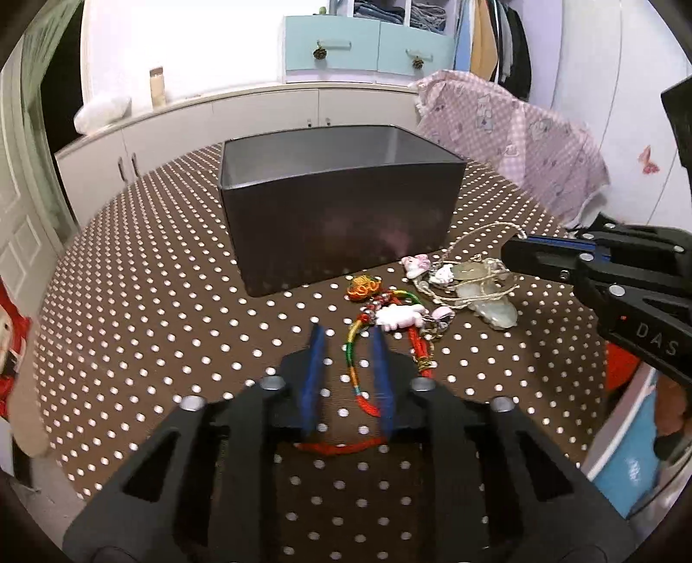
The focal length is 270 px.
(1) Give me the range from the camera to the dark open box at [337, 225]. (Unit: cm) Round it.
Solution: 14 cm
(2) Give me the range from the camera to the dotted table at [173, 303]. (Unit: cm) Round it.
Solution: 14 cm
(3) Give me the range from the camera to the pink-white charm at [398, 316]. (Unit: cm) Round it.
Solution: 13 cm
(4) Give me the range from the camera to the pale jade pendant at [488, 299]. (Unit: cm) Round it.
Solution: 14 cm
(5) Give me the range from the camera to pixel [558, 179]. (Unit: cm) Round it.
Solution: 72 cm
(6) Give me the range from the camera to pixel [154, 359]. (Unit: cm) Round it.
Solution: 11 cm
